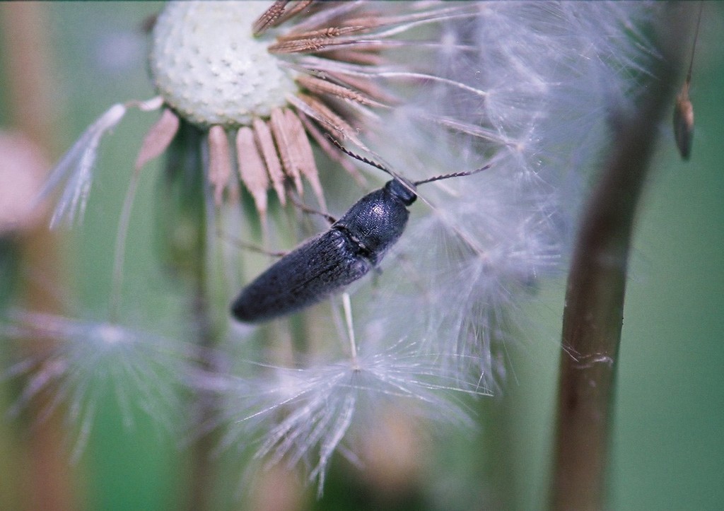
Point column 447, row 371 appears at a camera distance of 0.05 m.
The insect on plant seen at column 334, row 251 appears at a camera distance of 0.05 m.
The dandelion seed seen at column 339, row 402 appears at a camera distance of 0.05 m.
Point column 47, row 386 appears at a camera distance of 0.06 m.
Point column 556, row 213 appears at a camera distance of 0.05 m.
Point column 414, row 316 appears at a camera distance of 0.05 m.
